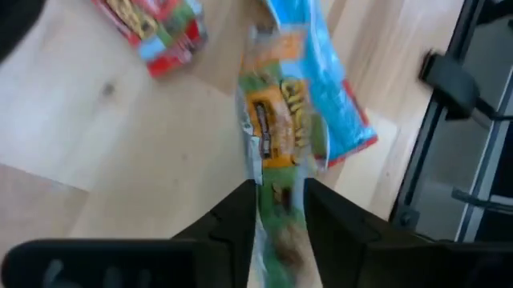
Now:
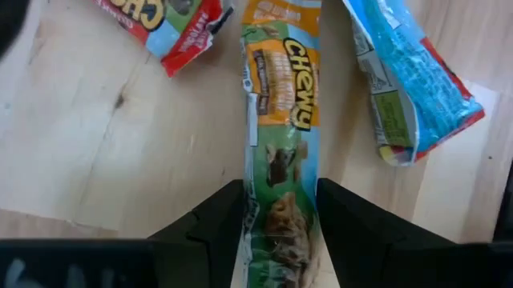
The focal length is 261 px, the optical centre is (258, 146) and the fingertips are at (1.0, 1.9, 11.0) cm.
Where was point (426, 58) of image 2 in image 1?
[342, 94]
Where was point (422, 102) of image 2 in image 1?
[335, 124]
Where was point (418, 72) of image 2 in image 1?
[335, 103]
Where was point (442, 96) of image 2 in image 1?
[349, 122]
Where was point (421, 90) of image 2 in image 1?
[335, 115]
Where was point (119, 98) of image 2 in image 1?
[106, 87]
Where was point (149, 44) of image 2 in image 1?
[141, 51]
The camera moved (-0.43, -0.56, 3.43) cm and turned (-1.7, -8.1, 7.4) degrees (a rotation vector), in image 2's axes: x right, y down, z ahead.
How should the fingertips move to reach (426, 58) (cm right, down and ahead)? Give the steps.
Match in image 1: (342, 94)
Lens distortion: small
With the camera's turn undone = (342, 94) rotated by (1.7, 8.1, -7.4) degrees = (377, 69)
Parallax in x = 377 − 426 = -49 px
Pixels from centre = 377 − 258 = 119 px
Depth = (focal length × move right − pixels from centre × move ahead) / parallax = (261 × (-0.43) − 119 × 3.43) / (-49) = (-112.23 − 408.17) / (-49) = -520.4 / (-49) = 10.6 cm
Right of the camera = (x − centre x) × depth / focal length = (426 − 258) × 10.6 / 261 = 6.8 cm
Down from the camera = (y − centre y) × depth / focal length = (58 − 146) × 10.6 / 261 = -3.6 cm
Offset = (right, down, depth) − fingertips = (6.8, -3.6, 10.6) − (1.0, 1.9, 11.0) = (5.8, -5.5, -0.4) cm
Between the fingers? no
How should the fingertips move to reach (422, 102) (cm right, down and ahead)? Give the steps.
Match in image 1: (335, 124)
Lens distortion: small
With the camera's turn undone = (335, 124) rotated by (1.7, 8.1, -7.4) degrees = (373, 102)
Parallax in x = 373 − 422 = -49 px
Pixels from centre = 373 − 258 = 115 px
Depth = (focal length × move right − pixels from centre × move ahead) / parallax = (261 × (-0.43) − 115 × 3.43) / (-49) = (-112.23 − 394.45) / (-49) = -506.68 / (-49) = 10.3 cm
Right of the camera = (x − centre x) × depth / focal length = (422 − 258) × 10.3 / 261 = 6.5 cm
Down from the camera = (y − centre y) × depth / focal length = (102 − 146) × 10.3 / 261 = -1.7 cm
Offset = (right, down, depth) − fingertips = (6.5, -1.7, 10.3) − (1.0, 1.9, 11.0) = (5.5, -3.6, -0.7) cm
Between the fingers? no
